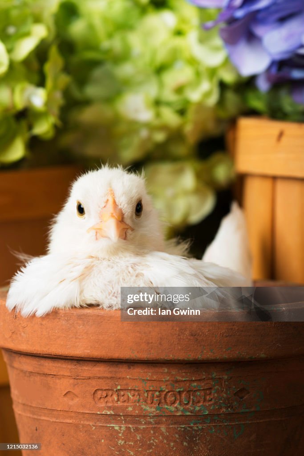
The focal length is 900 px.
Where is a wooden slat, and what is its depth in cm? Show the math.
Location: (259, 223)
Opposite edges: (257, 176), (263, 278)
Size in pixels = sqrt((263 - 257)**2 + (278 - 176)**2) = 102 px
Actual size ~ 5.5 cm
Distance = focal length * actual size / size in pixels = 900 * 5.5 / 102 = 48.5 cm
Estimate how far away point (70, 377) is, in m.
0.318
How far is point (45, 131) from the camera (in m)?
0.471
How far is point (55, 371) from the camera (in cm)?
32.1
